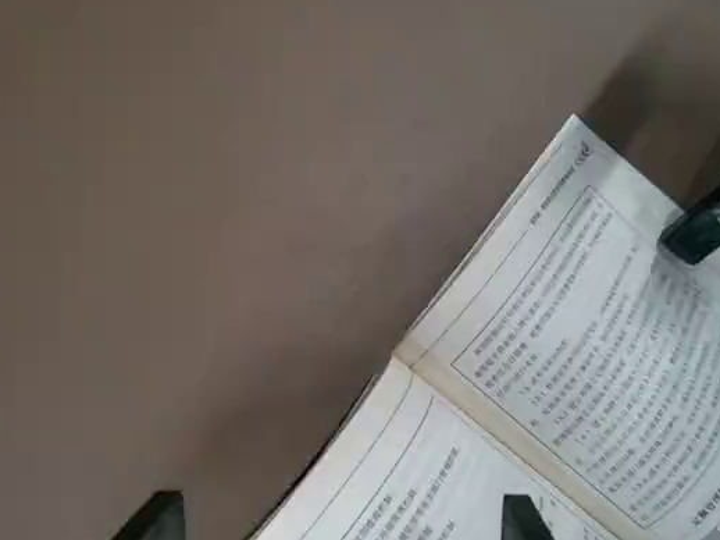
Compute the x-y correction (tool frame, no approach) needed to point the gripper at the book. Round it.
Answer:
Right 0.11 m, up 0.01 m.
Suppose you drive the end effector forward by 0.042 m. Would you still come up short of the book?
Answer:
Yep.
